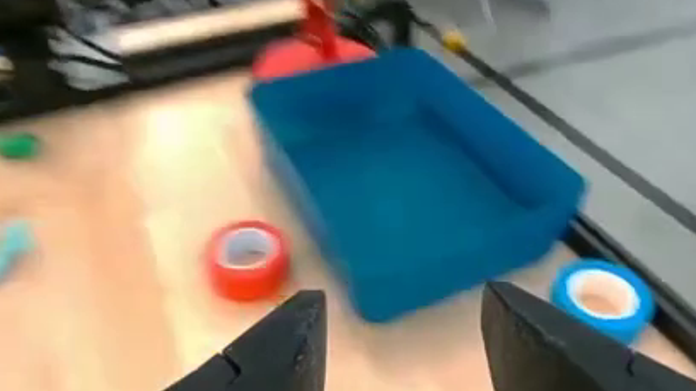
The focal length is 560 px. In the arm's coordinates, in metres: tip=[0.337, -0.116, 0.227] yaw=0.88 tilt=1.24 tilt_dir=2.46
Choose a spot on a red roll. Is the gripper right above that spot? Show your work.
Red roll: pixel (248, 260)
Going straight down, the gripper lands: below the picture
Error right in the picture ≈ -0.096 m
Error up in the picture ≈ 0.231 m
Picture right, in the arm's axes = (cos(yaw), sin(yaw)) = (cos(0.88), sin(0.88)) = (0.637, 0.771)
Picture up, in the arm's axes = (-sin(yaw), cos(yaw)) = (-0.771, 0.637)
Move = error right · picture right + error up · picture up = -0.096 · (0.637, 0.771) + 0.231 · (-0.771, 0.637) = (-0.239, 0.073) m
New position = tip + move = (0.337, -0.116) + (-0.239, 0.073) = (0.098, -0.043) m
Distance to move = √((-0.239)² + 0.073²) = 0.250 m
Lined up (within 0.02 m)? 0.250 ≥ 0.02, so no
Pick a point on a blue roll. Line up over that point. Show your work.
Blue roll: pixel (601, 296)
Going straight down, the gripper lands: below the picture
Error right in the picture ≈ 0.155 m
Error up in the picture ≈ 0.183 m
Picture right, in the arm's axes = (cos(yaw), sin(yaw)) = (cos(0.88), sin(0.88)) = (0.637, 0.771)
Picture up, in the arm's axes = (-sin(yaw), cos(yaw)) = (-0.771, 0.637)
Move = error right · picture right + error up · picture up = 0.155 · (0.637, 0.771) + 0.183 · (-0.771, 0.637) = (-0.042, 0.236) m
New position = tip + move = (0.337, -0.116) + (-0.042, 0.236) = (0.295, 0.120) m
Distance to move = √((-0.042)² + 0.236²) = 0.240 m
Lined up to begin with (within 0.02 m)? 0.240 ≥ 0.02, so no
